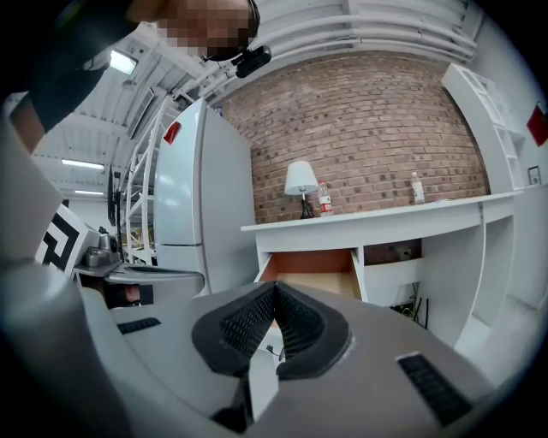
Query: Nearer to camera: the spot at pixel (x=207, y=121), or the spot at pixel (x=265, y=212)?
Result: the spot at pixel (x=207, y=121)
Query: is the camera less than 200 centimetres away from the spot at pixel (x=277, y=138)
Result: yes
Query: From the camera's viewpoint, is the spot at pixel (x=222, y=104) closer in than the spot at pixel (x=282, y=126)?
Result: no
